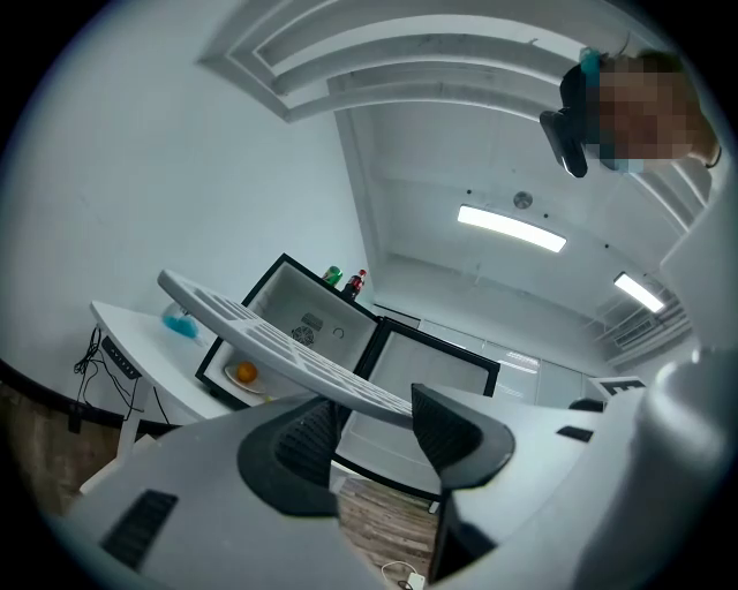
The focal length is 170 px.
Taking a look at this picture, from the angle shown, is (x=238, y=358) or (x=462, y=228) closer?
(x=238, y=358)

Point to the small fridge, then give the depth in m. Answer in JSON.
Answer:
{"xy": [313, 317], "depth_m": 0.695}

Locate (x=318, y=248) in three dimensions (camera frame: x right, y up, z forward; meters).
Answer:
(-0.451, 0.407, 1.424)

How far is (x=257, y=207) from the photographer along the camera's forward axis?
820 mm

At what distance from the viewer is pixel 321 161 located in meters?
1.117

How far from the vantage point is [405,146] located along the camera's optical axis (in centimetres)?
160.4

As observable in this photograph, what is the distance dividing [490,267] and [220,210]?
10.544ft

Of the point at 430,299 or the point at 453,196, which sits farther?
the point at 430,299

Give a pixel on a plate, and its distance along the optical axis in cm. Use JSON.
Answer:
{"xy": [231, 373], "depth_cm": 42.6}

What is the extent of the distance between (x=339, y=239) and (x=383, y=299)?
1514 mm

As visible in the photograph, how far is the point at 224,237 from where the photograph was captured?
703mm

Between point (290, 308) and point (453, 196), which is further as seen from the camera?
point (453, 196)

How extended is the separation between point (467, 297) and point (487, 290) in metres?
0.396

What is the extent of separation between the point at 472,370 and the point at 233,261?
1.173 m

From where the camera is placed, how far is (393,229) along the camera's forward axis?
2.797 m

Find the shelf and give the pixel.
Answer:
(277,340)

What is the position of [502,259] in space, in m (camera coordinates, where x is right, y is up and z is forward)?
(1.965, 0.542, 2.229)

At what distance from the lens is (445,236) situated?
244.6 centimetres

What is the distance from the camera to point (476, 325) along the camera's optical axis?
2.456 metres

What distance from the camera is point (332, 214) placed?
1.458 m
